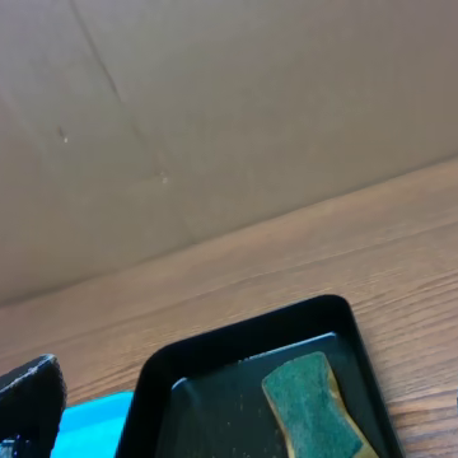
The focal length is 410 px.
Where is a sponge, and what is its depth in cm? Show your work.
Location: (302, 389)
Endpoints: (282, 434), (342, 404)
Apparent size = √((342 - 282)² + (434 - 404)²) = 67 px
Actual size ≈ 4.4 cm
Distance from the camera = focal length × actual size / apparent size = 410 × 4.4 / 67 = 26.9 cm
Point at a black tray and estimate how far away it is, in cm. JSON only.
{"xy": [200, 415], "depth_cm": 34.0}
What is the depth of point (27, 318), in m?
0.653
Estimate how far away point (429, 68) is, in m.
0.542
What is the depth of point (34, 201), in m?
0.634
